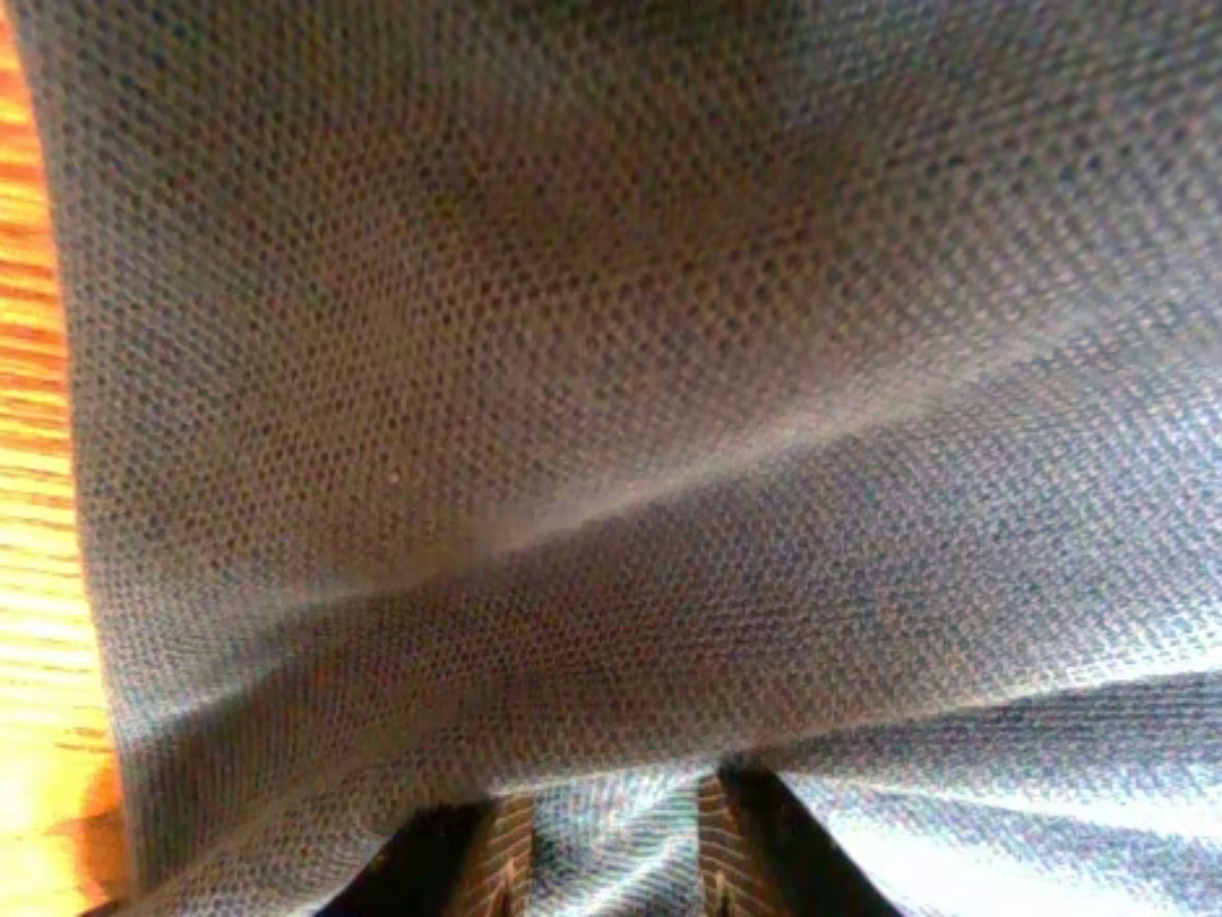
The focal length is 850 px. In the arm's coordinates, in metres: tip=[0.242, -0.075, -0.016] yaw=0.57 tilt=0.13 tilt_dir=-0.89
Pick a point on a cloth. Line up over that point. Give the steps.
Cloth: pixel (767, 386)
Going straight down, the gripper lands at: (609, 770)
Gap right in the image ≈ 0.013 m
Gap up in the image ≈ 0.048 m
Image right, in the arm's axes = (cos(yaw), sin(yaw)) = (cos(0.57), sin(0.57)) = (0.842, 0.540)
Image up, in the arm's axes = (-sin(yaw), cos(yaw)) = (-0.540, 0.842)
Move = gap right × image right + gap up × image up = 0.013 × (0.842, 0.540) + 0.048 × (-0.540, 0.842) = (-0.015, 0.047) m
Target = tip + move = (0.242, -0.075) + (-0.015, 0.047) = (0.227, -0.028) m
Distance to move = √((-0.015)² + 0.047²) = 0.049 m
Already lined up (within 0.02 m)? 0.049 ≥ 0.02, so no
